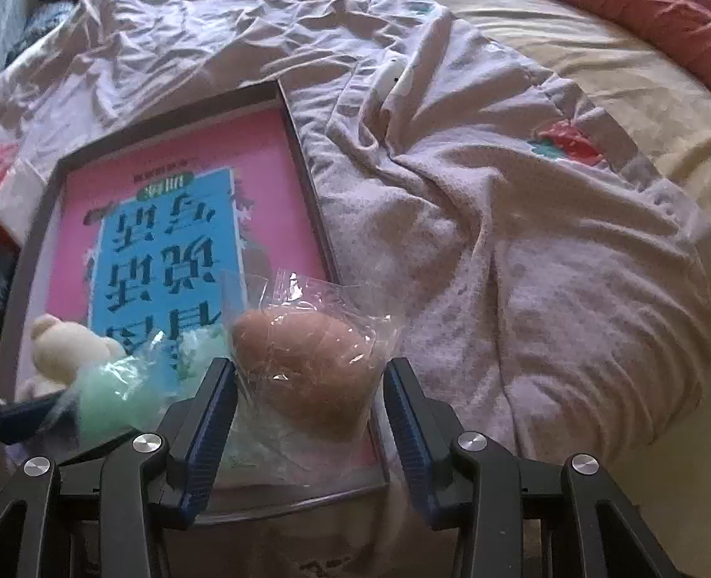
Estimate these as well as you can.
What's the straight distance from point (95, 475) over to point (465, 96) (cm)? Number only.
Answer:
33.4
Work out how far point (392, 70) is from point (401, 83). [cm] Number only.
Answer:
2.5
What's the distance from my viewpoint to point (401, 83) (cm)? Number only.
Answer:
29.2
